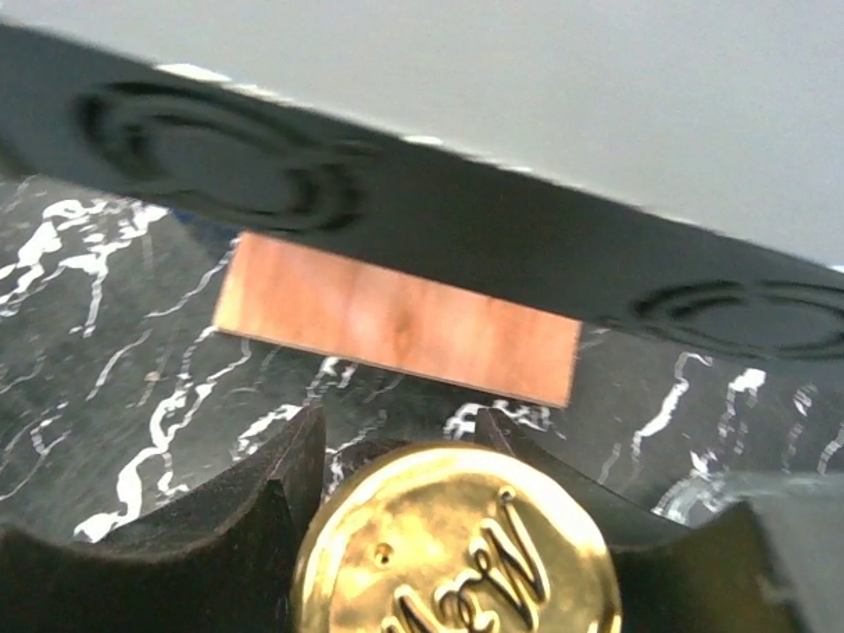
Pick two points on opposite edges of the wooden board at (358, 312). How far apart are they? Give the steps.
Real size ≈ 22.2 cm
Edges: (225, 279), (572, 366)
Size in pixels = sqrt((572 - 225)^2 + (366 - 279)^2) = 358 px
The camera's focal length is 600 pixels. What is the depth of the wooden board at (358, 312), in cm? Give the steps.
Distance = focal length * real size / size in pixels = 600 * 22.2 / 358 = 37.2 cm
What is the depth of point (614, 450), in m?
0.38
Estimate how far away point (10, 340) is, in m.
0.36
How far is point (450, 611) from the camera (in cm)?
7.6
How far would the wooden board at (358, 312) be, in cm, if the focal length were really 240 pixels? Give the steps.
Distance = focal length * real size / size in pixels = 240 * 22.2 / 358 = 14.9 cm
